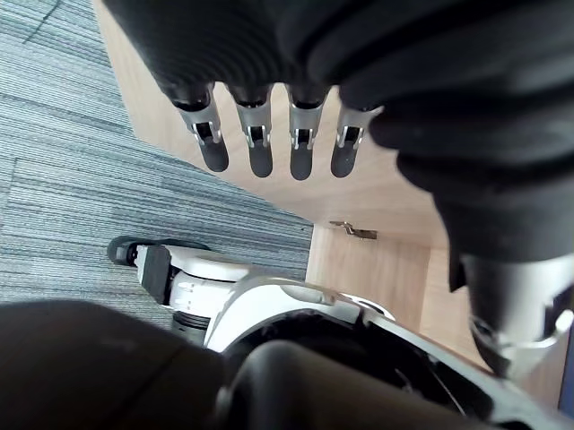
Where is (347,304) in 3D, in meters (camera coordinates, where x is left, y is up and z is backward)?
(-0.019, -0.030, -0.101)

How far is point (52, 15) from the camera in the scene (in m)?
0.471

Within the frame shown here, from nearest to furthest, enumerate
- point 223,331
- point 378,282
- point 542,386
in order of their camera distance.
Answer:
point 223,331
point 542,386
point 378,282

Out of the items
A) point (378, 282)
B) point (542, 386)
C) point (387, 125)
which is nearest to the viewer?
point (387, 125)

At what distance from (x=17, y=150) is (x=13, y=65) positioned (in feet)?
0.470

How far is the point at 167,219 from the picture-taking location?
0.557 metres

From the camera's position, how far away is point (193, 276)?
26.9 cm

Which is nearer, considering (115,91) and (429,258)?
(115,91)

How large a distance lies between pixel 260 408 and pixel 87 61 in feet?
2.207

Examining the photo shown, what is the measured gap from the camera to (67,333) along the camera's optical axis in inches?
1.12

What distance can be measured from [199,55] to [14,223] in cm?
59.9

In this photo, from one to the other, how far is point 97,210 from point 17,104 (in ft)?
0.691

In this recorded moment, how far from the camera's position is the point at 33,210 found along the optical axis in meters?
0.467

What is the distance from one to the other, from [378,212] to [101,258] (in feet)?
1.652

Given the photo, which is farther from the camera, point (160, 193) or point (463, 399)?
point (160, 193)

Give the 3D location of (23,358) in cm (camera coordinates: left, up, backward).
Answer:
(2.4, -1.2, -2.3)

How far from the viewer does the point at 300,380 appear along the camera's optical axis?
0.041 m

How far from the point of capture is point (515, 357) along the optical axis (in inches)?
2.35

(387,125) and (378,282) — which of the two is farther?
(378,282)

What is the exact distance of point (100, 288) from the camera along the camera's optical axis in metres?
0.509

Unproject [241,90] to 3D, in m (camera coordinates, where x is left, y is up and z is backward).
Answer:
(0.019, 0.047, -0.097)

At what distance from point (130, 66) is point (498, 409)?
297 mm

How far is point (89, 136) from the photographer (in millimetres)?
498
